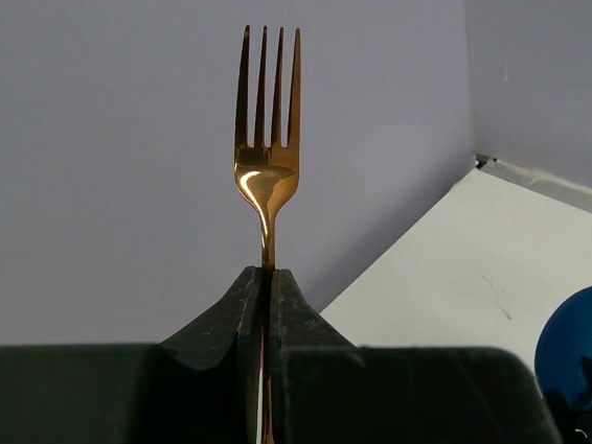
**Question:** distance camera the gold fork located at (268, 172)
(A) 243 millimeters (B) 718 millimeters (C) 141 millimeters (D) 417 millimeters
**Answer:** (C)

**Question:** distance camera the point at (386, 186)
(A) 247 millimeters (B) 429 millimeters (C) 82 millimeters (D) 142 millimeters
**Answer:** (B)

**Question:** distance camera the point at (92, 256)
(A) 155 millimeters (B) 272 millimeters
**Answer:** (B)

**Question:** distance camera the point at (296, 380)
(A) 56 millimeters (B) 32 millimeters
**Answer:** (B)

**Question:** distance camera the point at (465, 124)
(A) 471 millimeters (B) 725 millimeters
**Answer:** (A)

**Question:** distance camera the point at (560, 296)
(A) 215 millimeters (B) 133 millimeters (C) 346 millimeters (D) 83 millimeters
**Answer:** (C)

